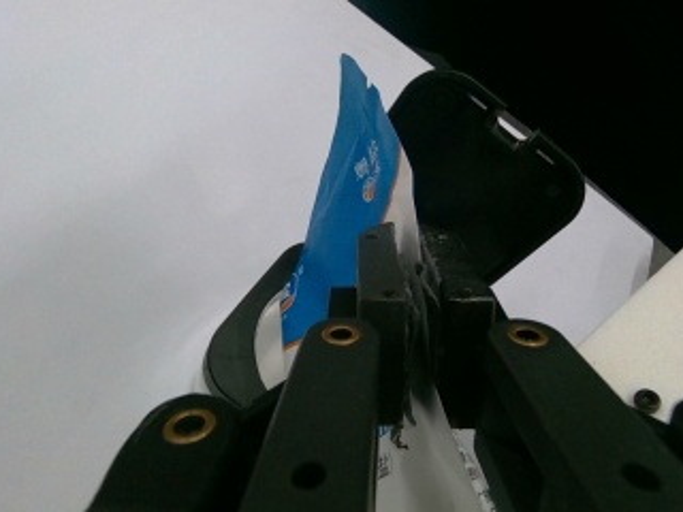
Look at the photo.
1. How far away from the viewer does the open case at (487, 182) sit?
About 0.161 m.
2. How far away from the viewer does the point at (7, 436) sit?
About 0.195 m.
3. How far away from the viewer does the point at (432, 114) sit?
About 0.156 m.
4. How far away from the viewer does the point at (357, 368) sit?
About 0.068 m.
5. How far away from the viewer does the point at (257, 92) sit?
About 0.324 m.
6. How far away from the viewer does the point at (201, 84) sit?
About 0.310 m.
